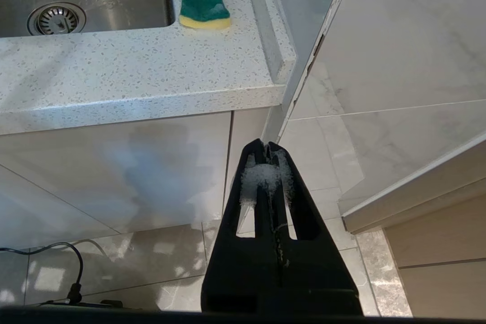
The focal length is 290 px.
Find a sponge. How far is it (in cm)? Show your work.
Location: (205, 15)
Edges: (180, 14), (229, 14)
Span in pixels = 229 − 180 = 49 px
Real span ≈ 5.4 cm
Depth = focal length × real span / span in pixels = 290 × 5.4 / 49 = 32.0 cm
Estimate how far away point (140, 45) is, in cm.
31.2
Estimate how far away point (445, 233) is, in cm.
76.3
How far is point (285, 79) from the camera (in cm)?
29.2
